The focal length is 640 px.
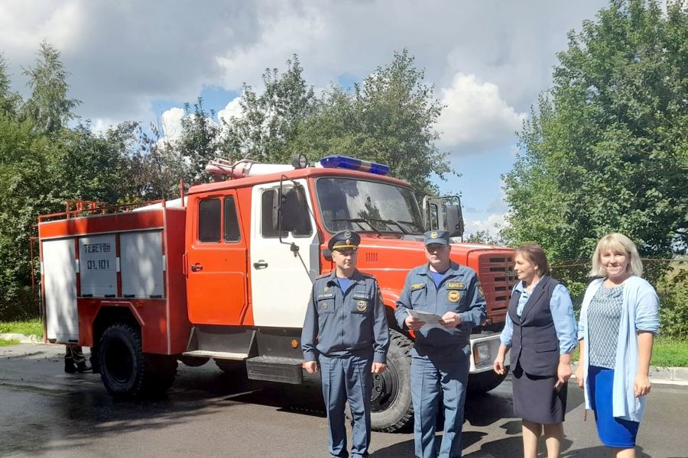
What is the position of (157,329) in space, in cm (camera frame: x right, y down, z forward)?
(-223, 121, 764)

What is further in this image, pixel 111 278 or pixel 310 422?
pixel 111 278

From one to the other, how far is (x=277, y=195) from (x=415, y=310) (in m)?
2.41

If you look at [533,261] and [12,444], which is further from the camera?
[12,444]

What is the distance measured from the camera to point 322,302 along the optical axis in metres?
4.73

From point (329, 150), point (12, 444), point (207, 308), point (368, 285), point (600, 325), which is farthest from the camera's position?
point (329, 150)

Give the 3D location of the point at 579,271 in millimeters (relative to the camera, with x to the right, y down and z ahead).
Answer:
(5082, 914, 13727)

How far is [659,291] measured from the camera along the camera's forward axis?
12.0m

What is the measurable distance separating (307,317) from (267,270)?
197 centimetres

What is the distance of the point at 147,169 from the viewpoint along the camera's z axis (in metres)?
26.4

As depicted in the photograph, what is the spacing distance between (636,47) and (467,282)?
57.4 feet

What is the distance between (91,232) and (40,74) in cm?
3551

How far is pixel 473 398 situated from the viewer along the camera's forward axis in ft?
24.2

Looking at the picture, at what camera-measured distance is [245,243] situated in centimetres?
695

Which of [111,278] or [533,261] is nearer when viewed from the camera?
[533,261]

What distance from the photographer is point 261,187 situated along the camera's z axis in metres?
6.87

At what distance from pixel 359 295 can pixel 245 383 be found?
498 cm

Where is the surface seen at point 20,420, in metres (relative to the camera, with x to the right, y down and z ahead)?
(-3.56, 2.12, 7.01)

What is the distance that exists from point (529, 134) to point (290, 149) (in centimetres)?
1579

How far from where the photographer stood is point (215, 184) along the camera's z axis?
735 cm

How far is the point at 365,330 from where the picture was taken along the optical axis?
463 cm

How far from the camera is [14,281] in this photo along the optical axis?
19859 millimetres

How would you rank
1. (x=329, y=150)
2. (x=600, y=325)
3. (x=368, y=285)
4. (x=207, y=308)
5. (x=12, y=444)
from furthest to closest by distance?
1. (x=329, y=150)
2. (x=207, y=308)
3. (x=12, y=444)
4. (x=368, y=285)
5. (x=600, y=325)
